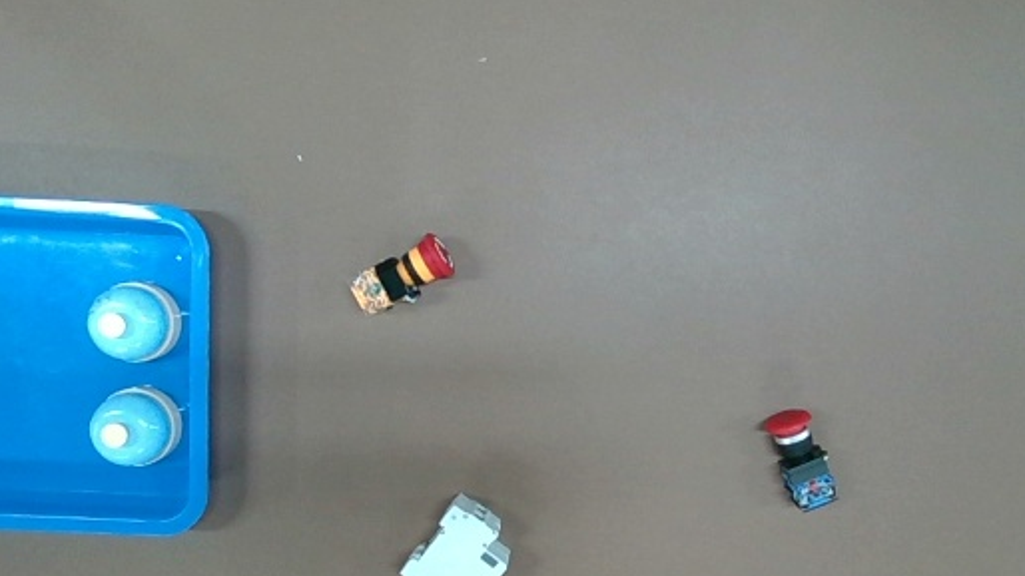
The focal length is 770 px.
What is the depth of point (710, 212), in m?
0.63
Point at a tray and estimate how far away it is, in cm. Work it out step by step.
Location: (32, 260)
Edges: (79, 202), (79, 531)
Apparent size = 531 − 202 = 329 px
Physical size ≈ 26.0 cm
Distance from the camera = focal length × physical size / apparent size = 770 × 26.0 / 329 = 60.9 cm
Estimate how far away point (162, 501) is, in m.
0.63
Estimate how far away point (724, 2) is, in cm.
61.6
